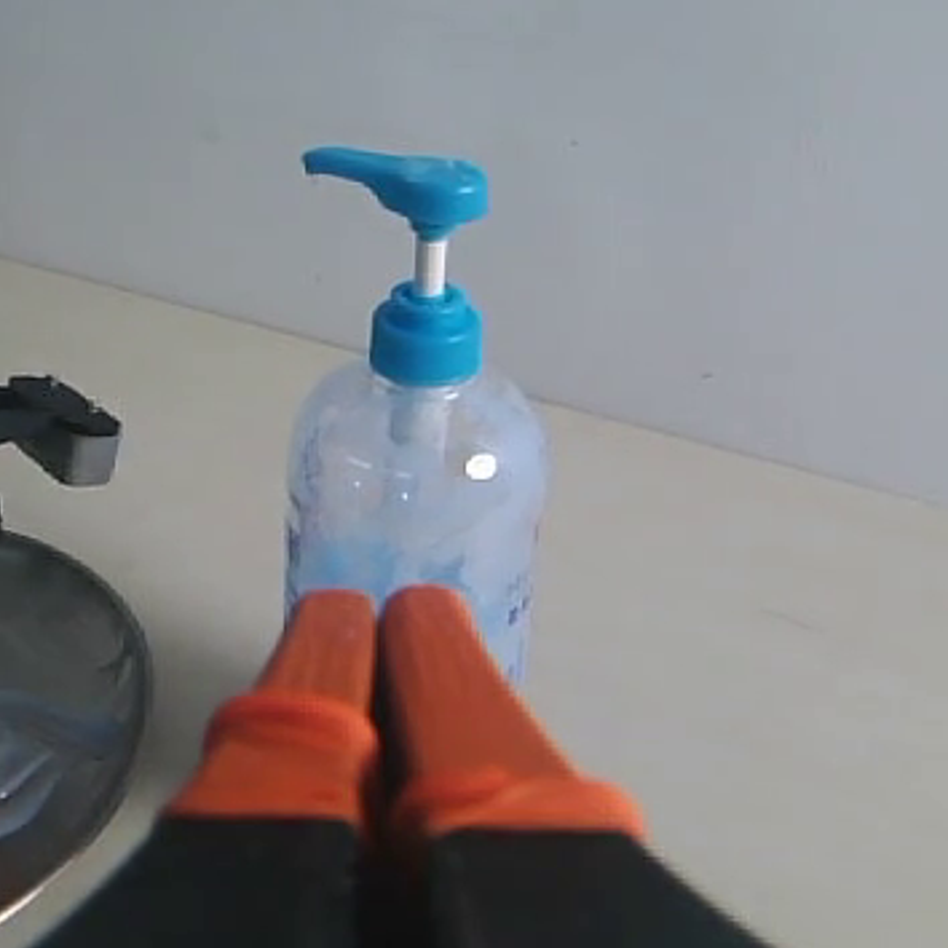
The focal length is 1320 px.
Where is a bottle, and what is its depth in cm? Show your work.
Pixel: (413, 510)
Endpoints: (304, 408), (540, 420)
Size in pixels = sqrt((540 - 304)**2 + (420 - 408)**2) = 236 px
Physical size ~ 7.8 cm
Distance from the camera = focal length * physical size / size in pixels = 1320 * 7.8 / 236 = 43.6 cm
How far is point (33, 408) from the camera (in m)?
0.463
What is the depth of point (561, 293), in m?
0.768
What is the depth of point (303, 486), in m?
0.434
